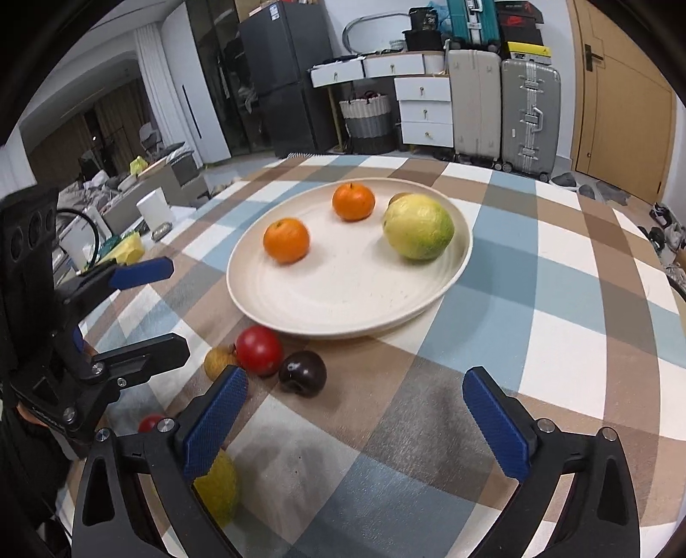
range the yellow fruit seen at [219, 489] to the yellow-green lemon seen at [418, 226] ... 21 centimeters
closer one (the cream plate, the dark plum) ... The dark plum
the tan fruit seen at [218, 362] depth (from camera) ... 15 centimeters
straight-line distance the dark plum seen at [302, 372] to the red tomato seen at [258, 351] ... 3 centimeters
